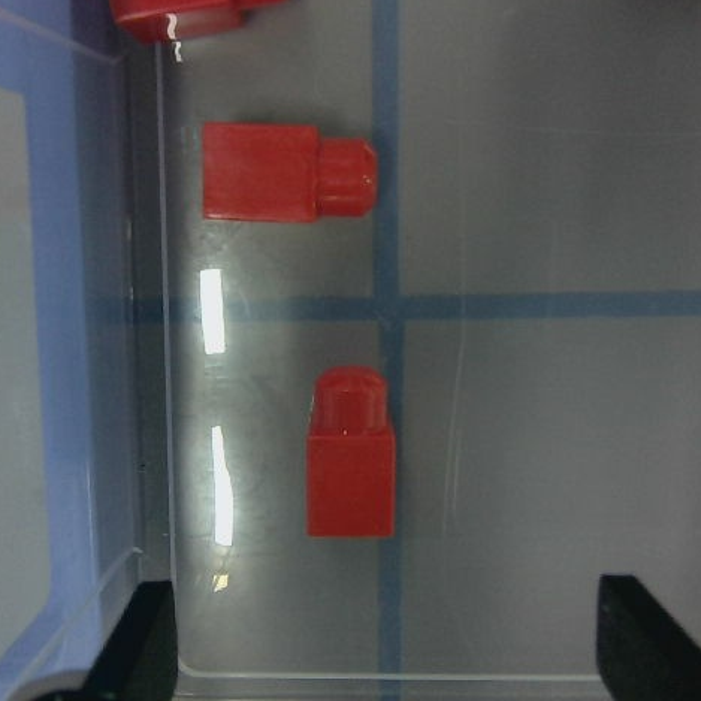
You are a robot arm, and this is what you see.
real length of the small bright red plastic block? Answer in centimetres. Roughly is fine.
6 cm
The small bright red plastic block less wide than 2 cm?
no
